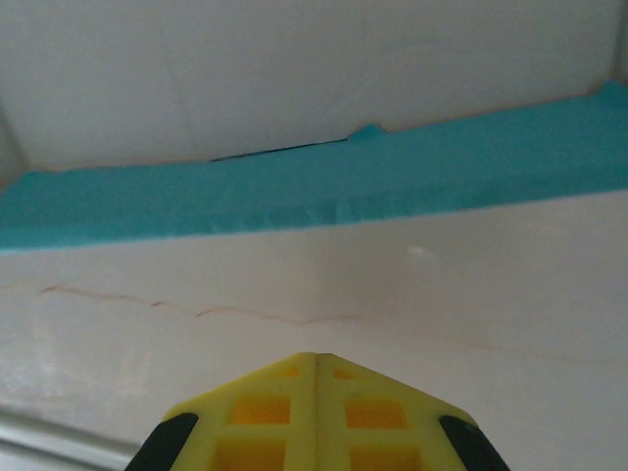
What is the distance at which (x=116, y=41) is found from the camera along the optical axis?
3.15 inches

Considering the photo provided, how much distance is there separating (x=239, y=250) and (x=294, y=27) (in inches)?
2.11

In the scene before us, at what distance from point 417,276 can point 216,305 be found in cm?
5.6

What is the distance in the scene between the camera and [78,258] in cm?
10.8

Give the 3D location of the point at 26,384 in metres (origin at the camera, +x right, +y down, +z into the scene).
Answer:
(-0.103, 0.053, 0.137)

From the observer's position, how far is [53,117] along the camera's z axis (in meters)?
0.09

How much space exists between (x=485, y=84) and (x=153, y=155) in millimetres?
74

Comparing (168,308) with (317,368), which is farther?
(168,308)

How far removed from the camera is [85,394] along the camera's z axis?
0.14 meters

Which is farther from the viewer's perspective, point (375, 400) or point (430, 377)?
point (430, 377)

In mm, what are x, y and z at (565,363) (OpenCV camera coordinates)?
(70, 35, 105)

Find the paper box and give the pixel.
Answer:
(324, 191)

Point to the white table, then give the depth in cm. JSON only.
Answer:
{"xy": [411, 284], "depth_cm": 9.9}

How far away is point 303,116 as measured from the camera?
83 mm

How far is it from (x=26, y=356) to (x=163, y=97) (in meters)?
0.11

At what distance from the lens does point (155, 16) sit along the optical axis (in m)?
0.08

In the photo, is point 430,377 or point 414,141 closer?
point 414,141

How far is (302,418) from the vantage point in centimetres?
6.3

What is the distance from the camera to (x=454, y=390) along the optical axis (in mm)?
115
